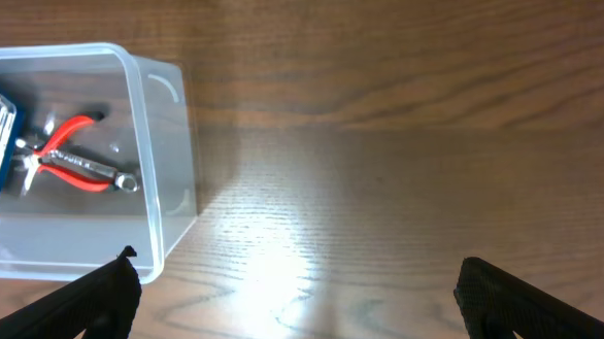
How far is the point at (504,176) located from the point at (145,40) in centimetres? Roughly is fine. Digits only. 36
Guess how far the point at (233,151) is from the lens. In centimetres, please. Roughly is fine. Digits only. 33
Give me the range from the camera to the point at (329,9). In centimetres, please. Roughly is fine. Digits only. 29
